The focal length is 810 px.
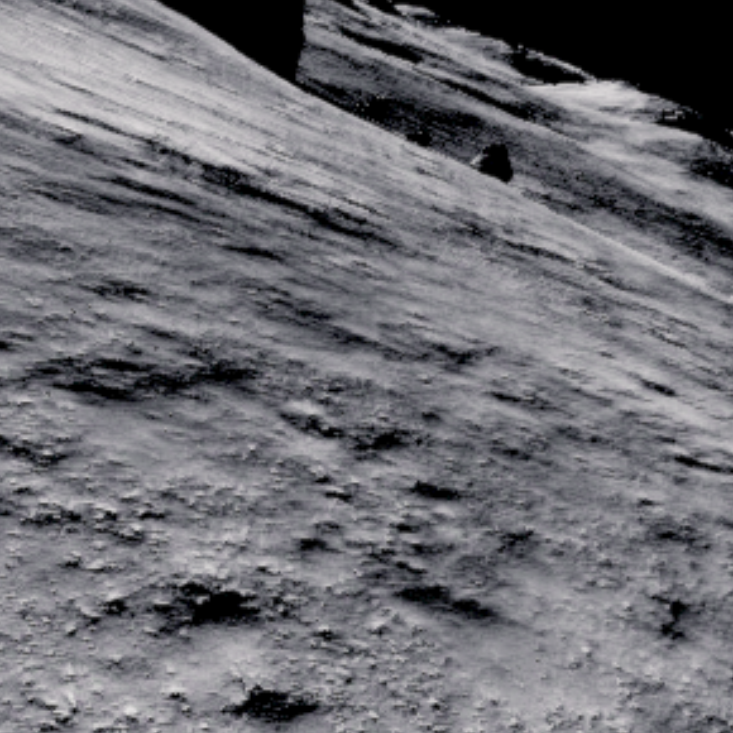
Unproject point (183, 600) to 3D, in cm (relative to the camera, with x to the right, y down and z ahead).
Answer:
(-148, 189, 672)

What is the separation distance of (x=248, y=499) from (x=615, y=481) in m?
6.47

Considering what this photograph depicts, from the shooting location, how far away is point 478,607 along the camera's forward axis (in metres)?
8.18

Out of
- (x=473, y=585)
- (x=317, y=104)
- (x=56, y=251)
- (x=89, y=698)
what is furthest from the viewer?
(x=317, y=104)

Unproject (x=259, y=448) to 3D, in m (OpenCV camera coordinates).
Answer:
(-1.18, 0.90, 9.16)

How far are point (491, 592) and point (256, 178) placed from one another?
13.8m

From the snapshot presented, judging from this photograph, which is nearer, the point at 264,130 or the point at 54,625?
the point at 54,625

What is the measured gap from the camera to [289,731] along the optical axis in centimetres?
600

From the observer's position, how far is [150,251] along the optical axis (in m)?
12.9

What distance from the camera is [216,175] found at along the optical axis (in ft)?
60.4

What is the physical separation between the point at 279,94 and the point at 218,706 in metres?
29.7

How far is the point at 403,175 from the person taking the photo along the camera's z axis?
91.0ft

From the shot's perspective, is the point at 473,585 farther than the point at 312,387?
No

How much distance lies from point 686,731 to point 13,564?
6264 millimetres

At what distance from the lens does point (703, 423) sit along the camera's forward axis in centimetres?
1680

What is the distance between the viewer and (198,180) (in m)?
17.5

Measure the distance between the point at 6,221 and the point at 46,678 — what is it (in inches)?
315

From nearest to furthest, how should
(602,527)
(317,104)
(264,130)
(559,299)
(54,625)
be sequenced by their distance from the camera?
(54,625)
(602,527)
(559,299)
(264,130)
(317,104)

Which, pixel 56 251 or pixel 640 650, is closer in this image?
pixel 640 650

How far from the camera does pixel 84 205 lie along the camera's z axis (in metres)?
13.5

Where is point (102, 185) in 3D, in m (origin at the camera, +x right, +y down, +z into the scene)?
(-4.73, -3.28, 14.73)

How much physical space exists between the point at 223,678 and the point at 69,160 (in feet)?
38.8

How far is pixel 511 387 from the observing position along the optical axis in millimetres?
14086
